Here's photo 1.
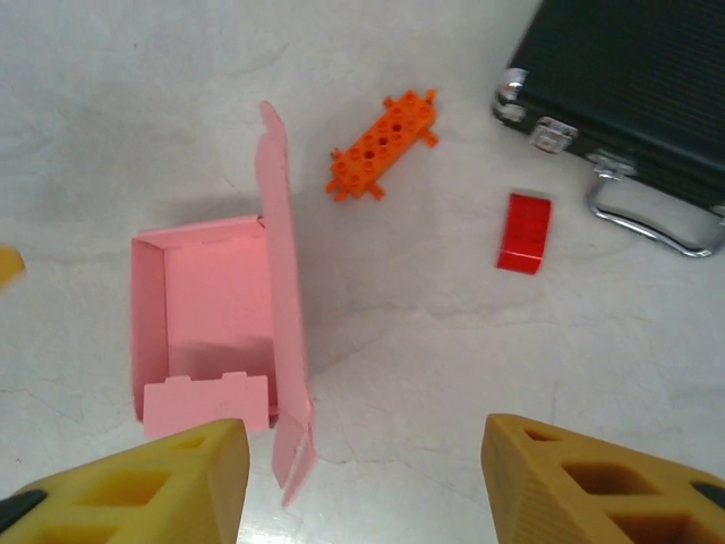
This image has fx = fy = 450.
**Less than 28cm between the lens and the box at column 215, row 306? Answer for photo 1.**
No

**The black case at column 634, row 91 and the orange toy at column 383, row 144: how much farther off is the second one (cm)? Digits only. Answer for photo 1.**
7

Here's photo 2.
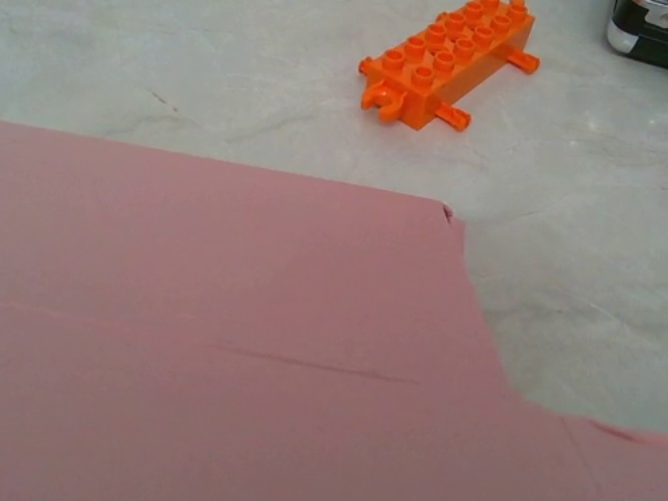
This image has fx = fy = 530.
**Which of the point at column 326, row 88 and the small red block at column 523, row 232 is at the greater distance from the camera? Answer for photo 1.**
point at column 326, row 88

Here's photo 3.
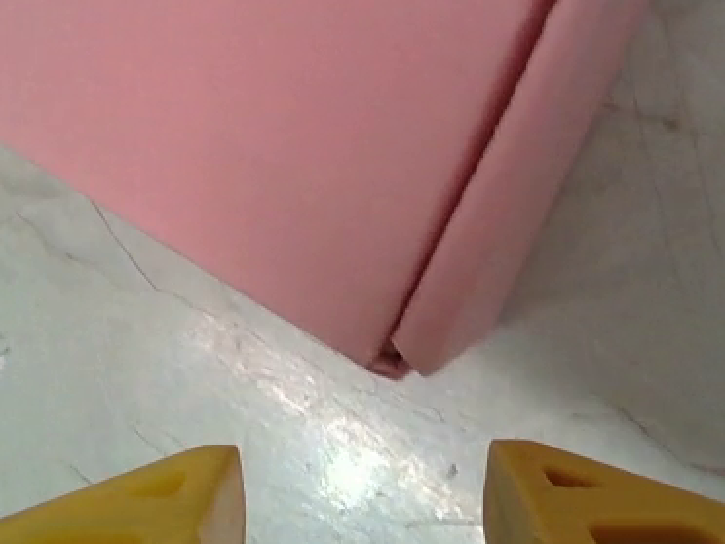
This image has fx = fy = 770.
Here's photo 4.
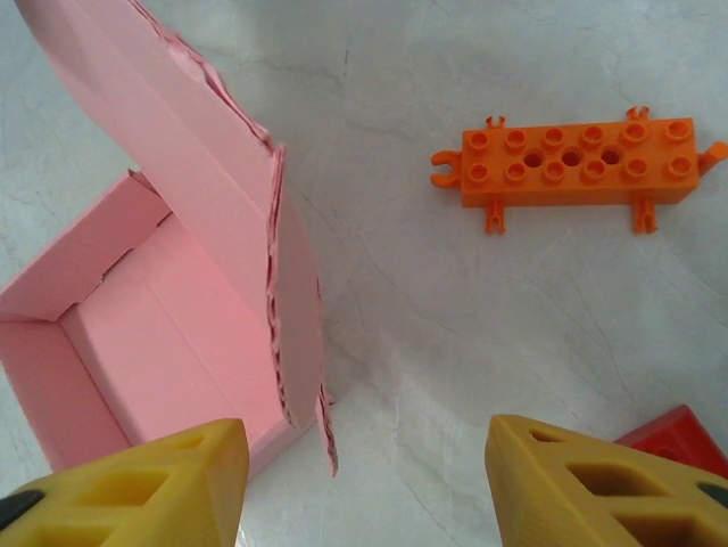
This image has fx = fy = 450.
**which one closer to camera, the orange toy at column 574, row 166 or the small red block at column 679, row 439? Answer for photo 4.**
small red block

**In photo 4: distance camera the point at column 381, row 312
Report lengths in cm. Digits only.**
22

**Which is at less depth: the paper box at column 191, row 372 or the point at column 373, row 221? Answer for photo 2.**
paper box at column 191, row 372

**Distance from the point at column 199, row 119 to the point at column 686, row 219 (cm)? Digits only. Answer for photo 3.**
7

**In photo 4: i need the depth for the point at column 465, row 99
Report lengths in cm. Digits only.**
23

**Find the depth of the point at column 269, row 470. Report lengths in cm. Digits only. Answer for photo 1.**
36

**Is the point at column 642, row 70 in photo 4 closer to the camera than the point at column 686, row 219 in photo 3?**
No

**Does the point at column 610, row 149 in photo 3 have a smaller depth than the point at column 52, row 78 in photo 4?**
Yes

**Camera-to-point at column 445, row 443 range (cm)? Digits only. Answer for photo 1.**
35

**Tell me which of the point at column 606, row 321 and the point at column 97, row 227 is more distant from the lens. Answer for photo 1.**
point at column 97, row 227

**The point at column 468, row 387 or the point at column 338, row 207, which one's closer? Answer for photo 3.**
point at column 338, row 207

